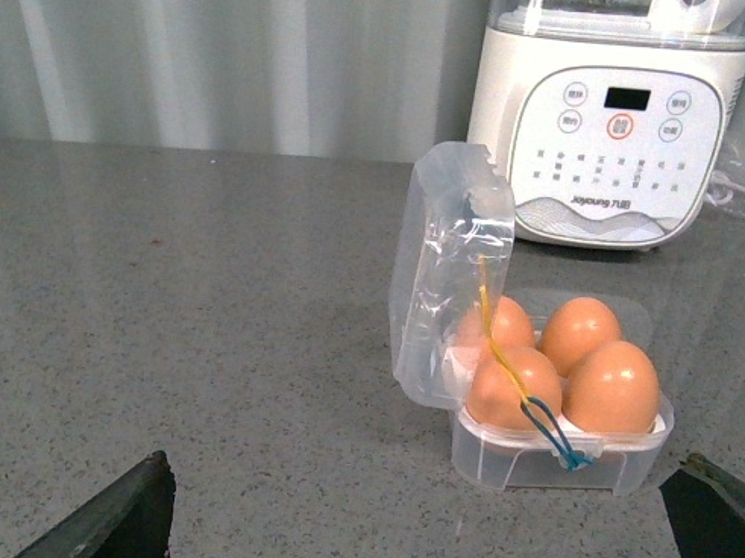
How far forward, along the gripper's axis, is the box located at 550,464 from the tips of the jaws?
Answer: 13.0 cm
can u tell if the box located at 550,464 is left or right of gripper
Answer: right
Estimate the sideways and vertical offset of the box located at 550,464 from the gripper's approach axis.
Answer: right by 7.4 cm, down by 11.0 cm
